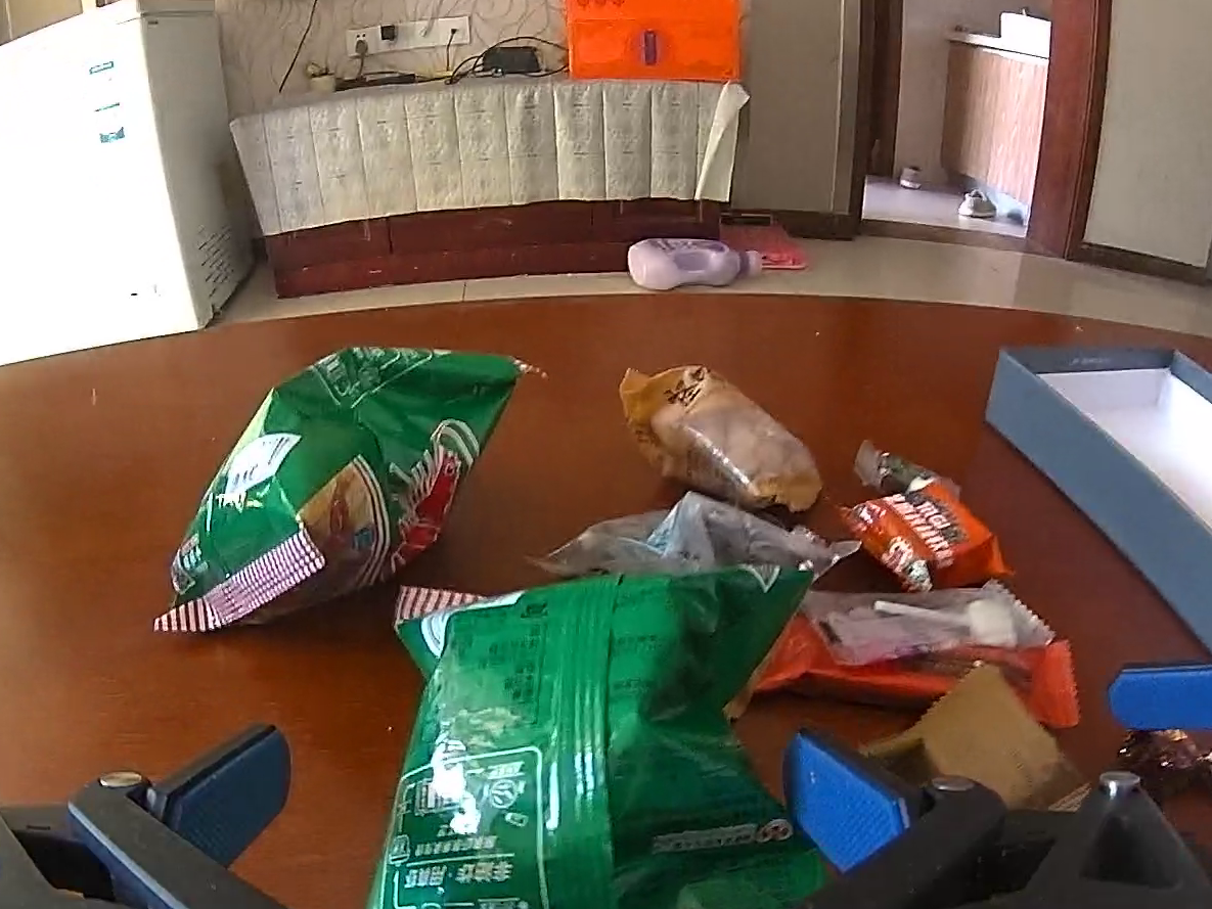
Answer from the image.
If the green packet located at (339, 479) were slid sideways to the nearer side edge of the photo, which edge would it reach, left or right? left
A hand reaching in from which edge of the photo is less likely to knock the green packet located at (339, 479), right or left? right
